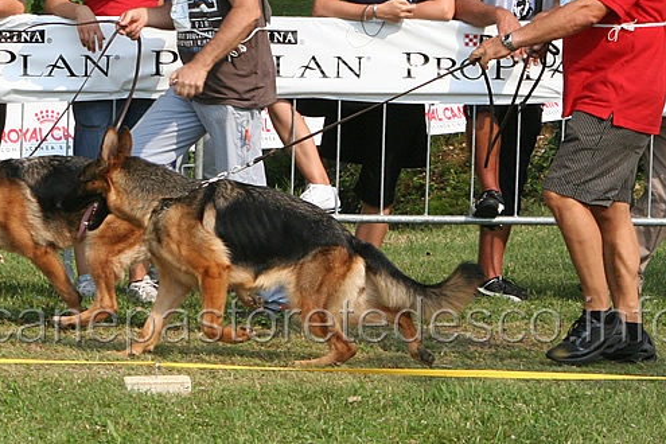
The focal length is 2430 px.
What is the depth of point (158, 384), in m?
9.789
